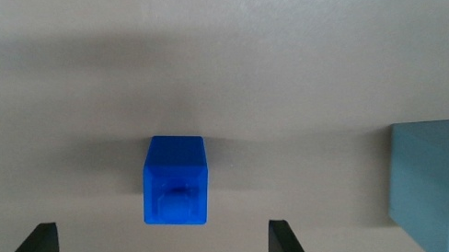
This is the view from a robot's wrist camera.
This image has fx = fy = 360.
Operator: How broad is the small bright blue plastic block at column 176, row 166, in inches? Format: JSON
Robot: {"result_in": 1.7}
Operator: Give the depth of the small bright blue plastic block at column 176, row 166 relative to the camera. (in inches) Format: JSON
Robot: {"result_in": 9.6}
